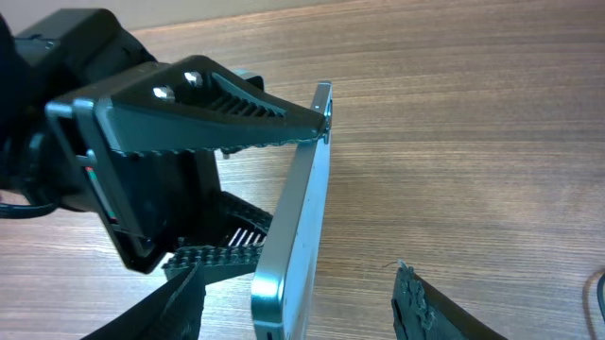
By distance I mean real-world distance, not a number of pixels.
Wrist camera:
> how far away is point (137,88) from point (514,293)
Tell me briefly.
35.9 cm
> I want to know how far point (324,261) is from the camera. Tell me briefly.
It's 34.1 cm away.
> what depth is point (600,262) at
Tell me briefly.
I'd say 29.0 cm.
> How far does the camera sit from point (514,293)? Tell me briefly.
29.5 cm from the camera.
> If you stretched a string from point (324,261) straight to point (449,177), how long would it be? Tell me briefly.
Roughly 16.9 cm in a straight line.
